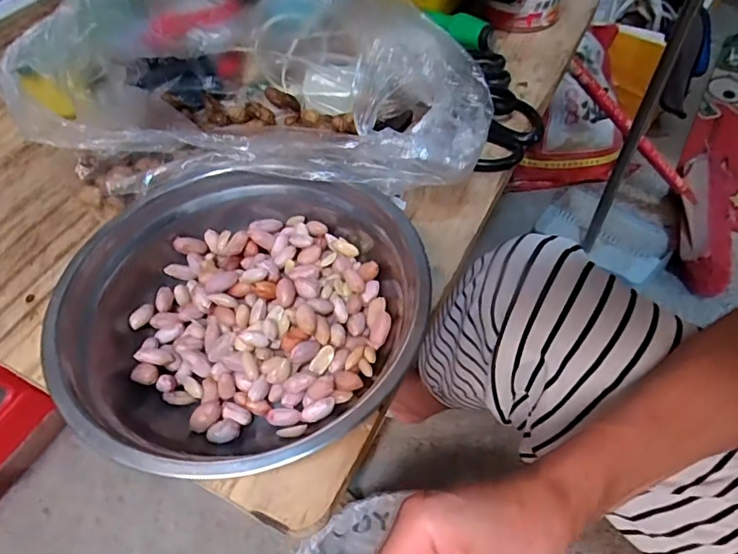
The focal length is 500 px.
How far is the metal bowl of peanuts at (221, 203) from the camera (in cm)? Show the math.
Edges: (44, 325), (426, 325)
True span ≈ 22.2 cm
Apparent span = 426 − 44 = 382 px
Depth = focal length × true span ÷ apparent span = 500 × 22.2 ÷ 382 = 29.1 cm
